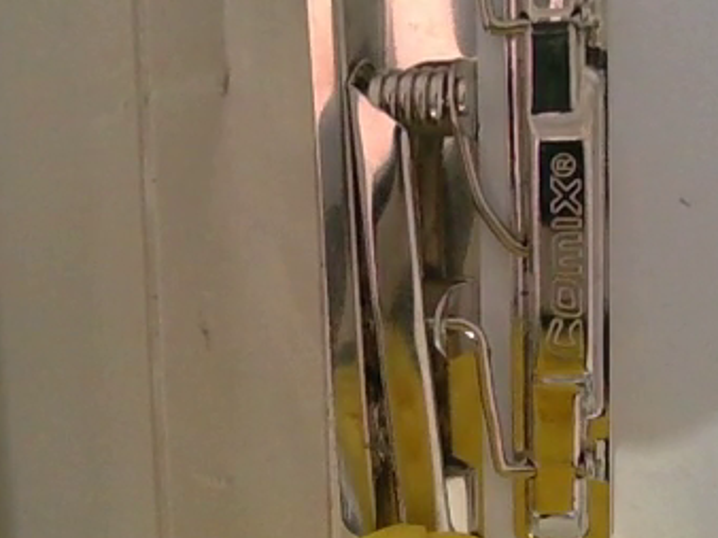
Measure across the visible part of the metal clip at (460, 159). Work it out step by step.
True size ≈ 3.2 cm
Edges: (320, 161), (607, 157)
Apparent size = sqrt((607 - 320)^2 + (161 - 157)^2) = 287 px
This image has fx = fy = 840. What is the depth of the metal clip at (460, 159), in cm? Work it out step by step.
Depth = focal length * true size / apparent size = 840 * 3.2 / 287 = 9.4 cm
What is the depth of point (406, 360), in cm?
9.4
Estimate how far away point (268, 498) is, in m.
0.10
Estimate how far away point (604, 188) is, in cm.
9.2
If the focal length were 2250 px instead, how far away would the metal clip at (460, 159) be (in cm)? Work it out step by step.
Depth = focal length * true size / apparent size = 2250 * 3.2 / 287 = 25.1 cm
